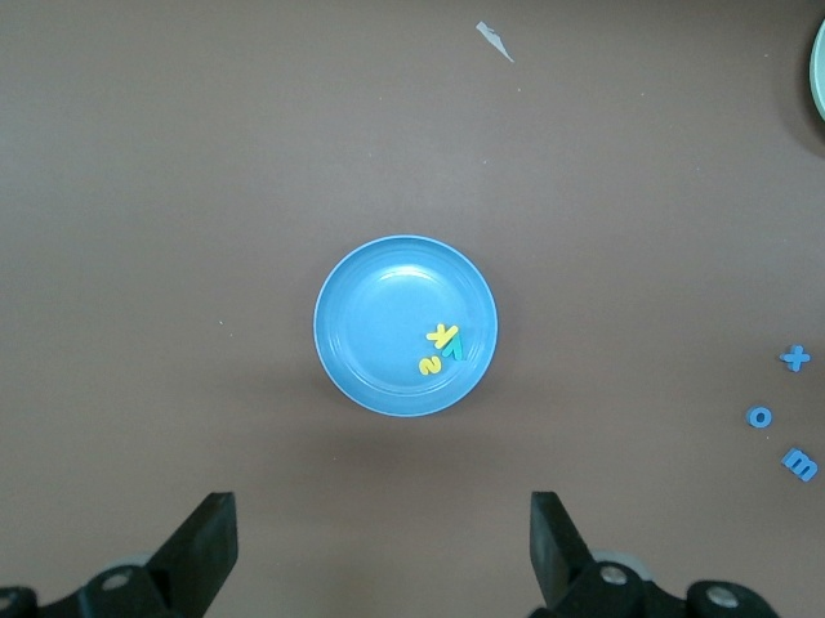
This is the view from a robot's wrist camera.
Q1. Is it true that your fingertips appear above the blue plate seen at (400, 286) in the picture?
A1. No.

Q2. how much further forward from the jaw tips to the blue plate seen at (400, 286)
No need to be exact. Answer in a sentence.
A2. Looking down the gripper's axis, the fingertips are behind the blue plate seen at (400, 286) by 39 centimetres.

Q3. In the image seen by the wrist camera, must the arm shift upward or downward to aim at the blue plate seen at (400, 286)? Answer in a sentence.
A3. In the gripper's camera frame, the direction toward the blue plate seen at (400, 286) is up.

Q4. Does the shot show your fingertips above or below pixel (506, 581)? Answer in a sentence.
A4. In the shot, the fingertips are above pixel (506, 581).

